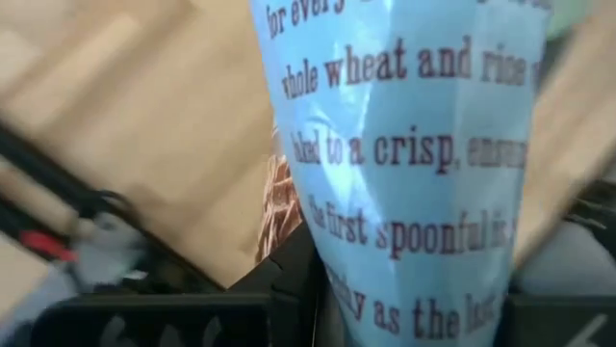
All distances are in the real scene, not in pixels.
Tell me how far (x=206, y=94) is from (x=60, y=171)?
0.506ft

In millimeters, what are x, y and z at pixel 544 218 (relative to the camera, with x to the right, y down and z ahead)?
(347, 62, 459)

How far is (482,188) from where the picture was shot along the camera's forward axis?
0.048m

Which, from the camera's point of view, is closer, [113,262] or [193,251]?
[113,262]

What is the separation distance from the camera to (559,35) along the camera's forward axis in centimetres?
38.3

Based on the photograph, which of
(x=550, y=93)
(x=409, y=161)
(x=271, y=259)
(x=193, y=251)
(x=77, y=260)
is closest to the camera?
(x=409, y=161)

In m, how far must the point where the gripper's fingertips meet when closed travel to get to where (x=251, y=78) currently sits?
0.263

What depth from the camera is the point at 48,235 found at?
284 mm

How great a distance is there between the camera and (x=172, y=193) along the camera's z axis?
0.333 meters

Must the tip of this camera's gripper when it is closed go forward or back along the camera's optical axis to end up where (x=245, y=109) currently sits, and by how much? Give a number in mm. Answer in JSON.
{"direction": "forward", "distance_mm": 225}

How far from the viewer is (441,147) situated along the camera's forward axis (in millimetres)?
46

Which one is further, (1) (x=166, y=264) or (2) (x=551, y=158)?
(2) (x=551, y=158)

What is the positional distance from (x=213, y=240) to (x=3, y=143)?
20.7cm

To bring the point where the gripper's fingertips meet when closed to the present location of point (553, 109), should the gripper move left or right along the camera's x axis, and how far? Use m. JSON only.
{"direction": "right", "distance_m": 0.332}

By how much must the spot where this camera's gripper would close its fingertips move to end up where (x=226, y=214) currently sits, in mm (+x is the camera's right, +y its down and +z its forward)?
(-104, 23, 238)

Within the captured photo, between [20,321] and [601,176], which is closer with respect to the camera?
[20,321]

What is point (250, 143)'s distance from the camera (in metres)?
0.341

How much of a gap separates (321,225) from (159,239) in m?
0.324

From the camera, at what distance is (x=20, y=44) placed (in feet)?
0.921

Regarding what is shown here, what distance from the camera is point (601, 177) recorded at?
0.476m

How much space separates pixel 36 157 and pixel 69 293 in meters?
0.133

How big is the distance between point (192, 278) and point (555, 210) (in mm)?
515

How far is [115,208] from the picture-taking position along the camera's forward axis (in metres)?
0.309

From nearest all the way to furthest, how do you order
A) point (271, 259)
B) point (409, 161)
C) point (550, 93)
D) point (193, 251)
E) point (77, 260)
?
point (409, 161) < point (271, 259) < point (77, 260) < point (193, 251) < point (550, 93)

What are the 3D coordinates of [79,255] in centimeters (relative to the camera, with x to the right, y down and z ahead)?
(-21.9, 7.5, 29.2)

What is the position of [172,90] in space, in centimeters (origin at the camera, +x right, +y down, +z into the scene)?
(-14.0, -8.8, 31.5)

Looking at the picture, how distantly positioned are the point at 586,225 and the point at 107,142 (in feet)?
2.073
